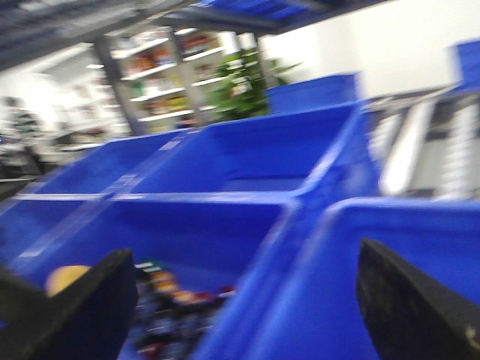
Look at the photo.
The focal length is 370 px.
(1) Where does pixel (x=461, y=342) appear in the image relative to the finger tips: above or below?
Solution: Below
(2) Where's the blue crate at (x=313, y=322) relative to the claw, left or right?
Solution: Right
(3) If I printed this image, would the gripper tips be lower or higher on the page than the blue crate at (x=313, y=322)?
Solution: Higher
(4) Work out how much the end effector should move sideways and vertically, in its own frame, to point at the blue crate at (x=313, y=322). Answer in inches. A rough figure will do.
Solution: Right by 3 in, down by 7 in
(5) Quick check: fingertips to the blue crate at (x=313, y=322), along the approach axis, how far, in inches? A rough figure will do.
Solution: Roughly 7 in
